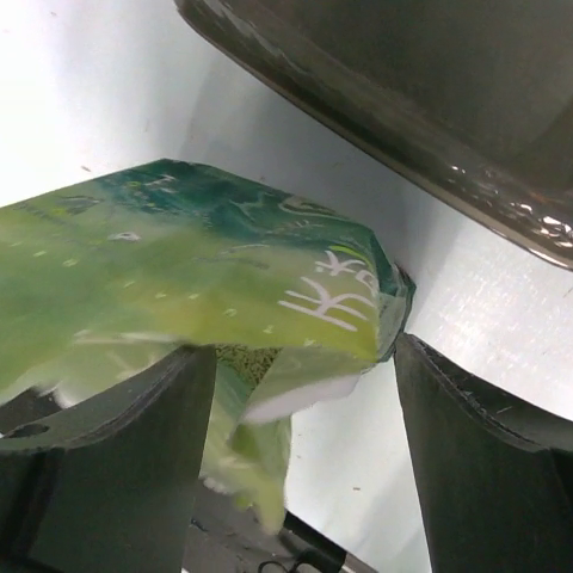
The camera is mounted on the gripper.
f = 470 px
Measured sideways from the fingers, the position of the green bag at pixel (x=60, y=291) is 0.077 metres to the left.
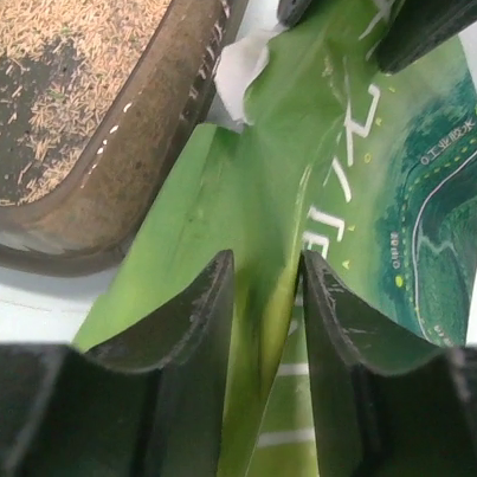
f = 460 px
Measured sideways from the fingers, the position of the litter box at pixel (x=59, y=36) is 0.171 metres to the left.
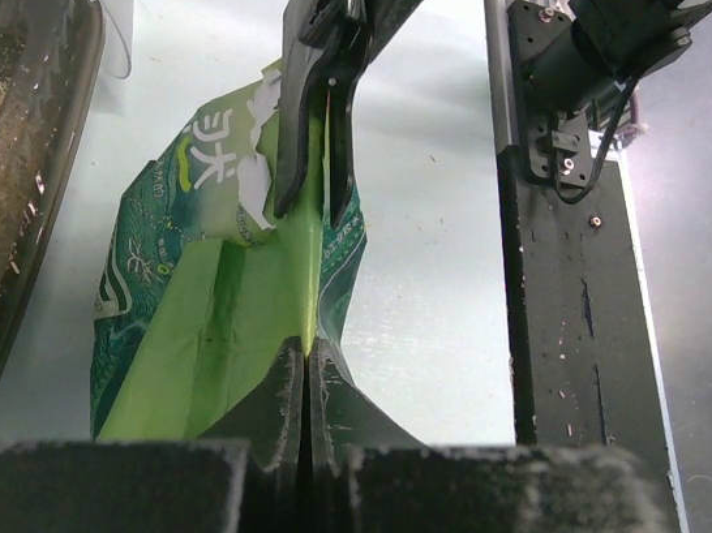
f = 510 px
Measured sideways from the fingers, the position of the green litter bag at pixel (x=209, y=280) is 0.034 metres to the left.
